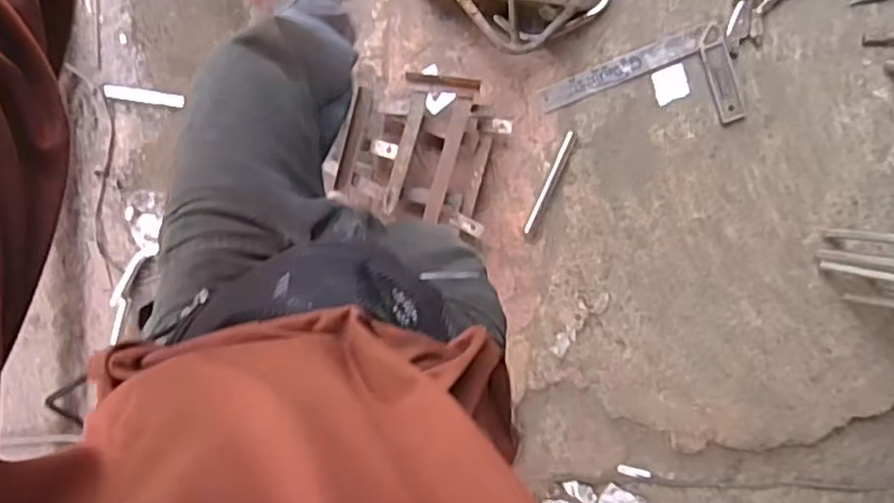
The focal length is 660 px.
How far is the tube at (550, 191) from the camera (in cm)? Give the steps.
Edge pixels: (574, 132), (525, 238)
Physical size ≈ 22.7 cm
Size in the image = sqrt((574 - 525)^2 + (238 - 132)^2) = 117 px
Depth = focal length * physical size / size in the image = 660 * 22.7 / 117 = 128.1 cm
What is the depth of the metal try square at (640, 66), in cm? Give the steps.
Edge pixels: (545, 111), (731, 54)
Physical size ≈ 36.8 cm
Size in the image = sqrt((731 - 545)^2 + (111 - 54)^2) = 195 px
Depth = focal length * physical size / size in the image = 660 * 36.8 / 195 = 124.6 cm
